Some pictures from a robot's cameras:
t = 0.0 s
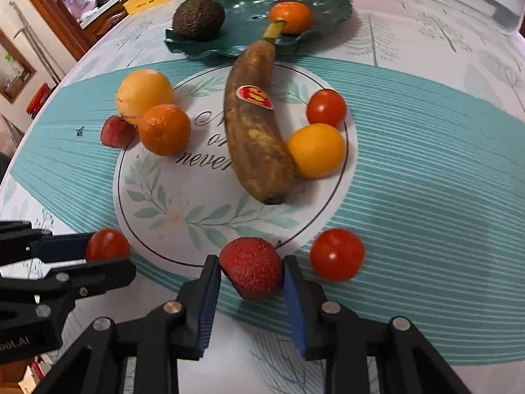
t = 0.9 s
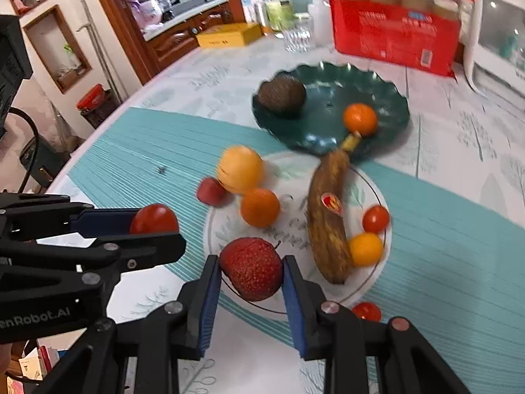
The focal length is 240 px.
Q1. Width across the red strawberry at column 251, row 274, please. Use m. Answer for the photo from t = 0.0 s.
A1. ~0.026 meters

